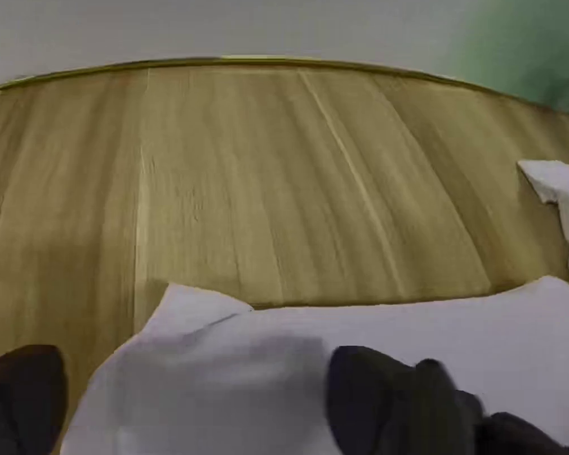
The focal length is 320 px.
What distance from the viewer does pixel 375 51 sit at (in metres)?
0.327

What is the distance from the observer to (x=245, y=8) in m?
0.238

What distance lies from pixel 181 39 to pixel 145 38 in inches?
1.26

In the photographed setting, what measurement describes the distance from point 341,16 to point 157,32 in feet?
0.600

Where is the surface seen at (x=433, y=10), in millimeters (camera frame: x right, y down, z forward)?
(198, -248, 309)

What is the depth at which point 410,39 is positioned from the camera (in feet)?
1.083

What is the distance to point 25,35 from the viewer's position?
0.165 metres

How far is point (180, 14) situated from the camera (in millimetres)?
219

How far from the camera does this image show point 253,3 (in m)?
0.238

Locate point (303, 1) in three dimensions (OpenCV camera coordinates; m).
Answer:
(0.030, -0.207, 0.253)

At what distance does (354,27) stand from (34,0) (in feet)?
0.994

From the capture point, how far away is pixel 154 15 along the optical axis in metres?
0.210

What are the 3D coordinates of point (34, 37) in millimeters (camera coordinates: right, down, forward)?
(-192, -158, 171)

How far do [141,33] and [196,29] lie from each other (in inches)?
1.91

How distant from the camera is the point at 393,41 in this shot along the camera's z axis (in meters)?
0.325

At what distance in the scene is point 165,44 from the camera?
23.4 centimetres
